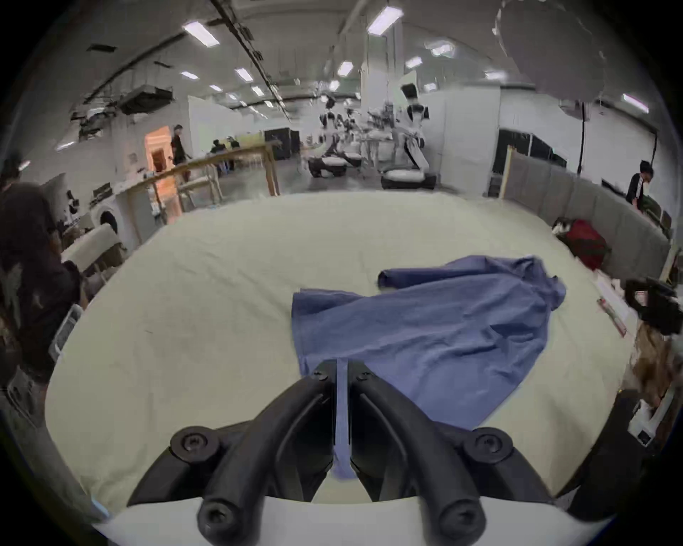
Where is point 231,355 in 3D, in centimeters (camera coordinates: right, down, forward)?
(-14.8, 11.0, 23.2)

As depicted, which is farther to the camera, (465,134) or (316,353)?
(465,134)

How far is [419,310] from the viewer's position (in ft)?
0.932

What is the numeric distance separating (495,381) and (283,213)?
0.698 metres

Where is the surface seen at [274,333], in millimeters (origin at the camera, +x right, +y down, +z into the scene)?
(-94, 84, 266)

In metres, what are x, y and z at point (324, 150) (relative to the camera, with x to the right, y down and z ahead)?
(-0.313, -2.213, 3.181)

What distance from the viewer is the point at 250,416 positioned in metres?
0.170

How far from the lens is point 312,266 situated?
1.300 ft

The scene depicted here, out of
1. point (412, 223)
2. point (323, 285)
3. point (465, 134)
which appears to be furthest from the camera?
point (465, 134)

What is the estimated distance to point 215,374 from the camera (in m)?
0.206

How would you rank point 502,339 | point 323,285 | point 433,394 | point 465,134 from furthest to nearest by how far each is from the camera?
point 465,134, point 323,285, point 502,339, point 433,394

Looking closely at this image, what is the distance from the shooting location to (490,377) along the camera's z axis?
0.565 feet

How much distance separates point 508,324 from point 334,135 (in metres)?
3.749

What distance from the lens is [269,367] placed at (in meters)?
0.222

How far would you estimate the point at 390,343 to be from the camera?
0.244 metres

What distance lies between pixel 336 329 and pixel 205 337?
0.201 metres

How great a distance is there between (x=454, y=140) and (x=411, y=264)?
322.4 cm

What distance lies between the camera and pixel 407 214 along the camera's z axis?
0.638m

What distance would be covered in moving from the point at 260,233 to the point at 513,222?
993 mm

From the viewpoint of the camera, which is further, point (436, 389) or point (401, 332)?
point (401, 332)

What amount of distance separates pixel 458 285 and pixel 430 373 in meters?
0.174

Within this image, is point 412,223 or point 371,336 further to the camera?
point 412,223

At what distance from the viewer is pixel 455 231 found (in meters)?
0.539
